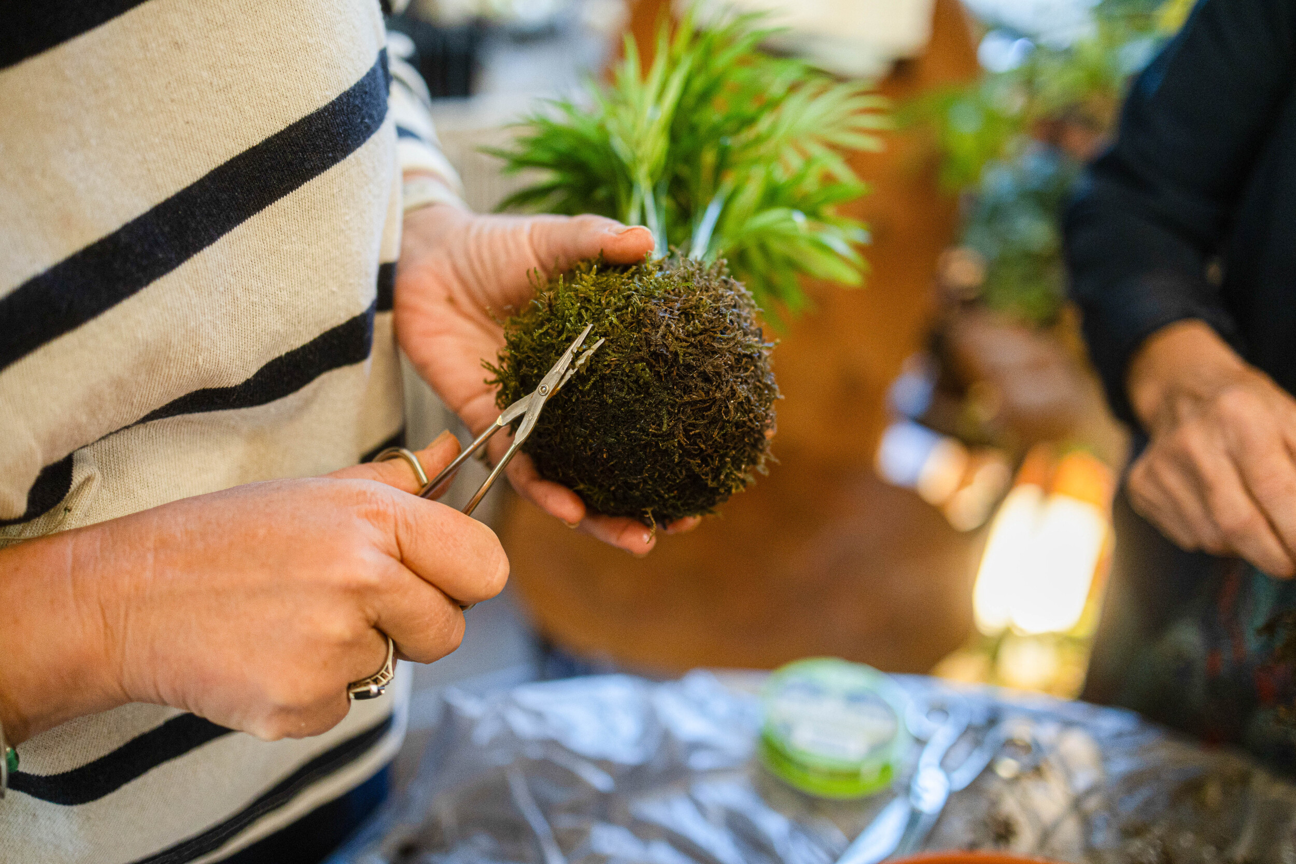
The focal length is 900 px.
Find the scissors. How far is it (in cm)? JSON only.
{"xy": [513, 413], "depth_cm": 34.0}
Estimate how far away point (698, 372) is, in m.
0.336
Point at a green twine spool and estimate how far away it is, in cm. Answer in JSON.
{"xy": [833, 728], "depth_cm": 47.5}
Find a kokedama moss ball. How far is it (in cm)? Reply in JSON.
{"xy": [646, 386], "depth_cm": 33.6}
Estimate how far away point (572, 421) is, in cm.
34.5
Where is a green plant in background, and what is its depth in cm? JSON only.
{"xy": [714, 158], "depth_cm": 42.7}
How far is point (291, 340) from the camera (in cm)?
34.2
